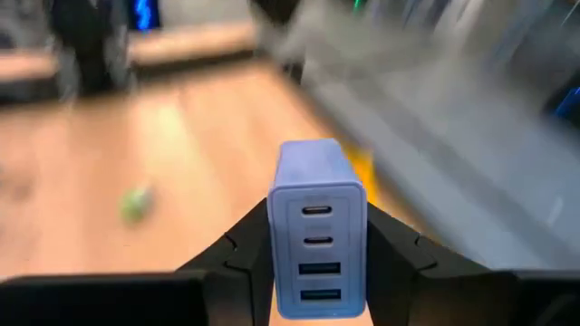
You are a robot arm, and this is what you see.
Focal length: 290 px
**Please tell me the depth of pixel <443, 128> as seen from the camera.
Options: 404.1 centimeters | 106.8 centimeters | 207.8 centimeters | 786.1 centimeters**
207.8 centimeters

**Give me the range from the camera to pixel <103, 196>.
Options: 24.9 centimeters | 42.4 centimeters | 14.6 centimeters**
42.4 centimeters

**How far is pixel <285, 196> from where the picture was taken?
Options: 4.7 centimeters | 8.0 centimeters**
8.0 centimeters

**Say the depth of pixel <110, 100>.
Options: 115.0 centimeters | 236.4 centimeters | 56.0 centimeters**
56.0 centimeters

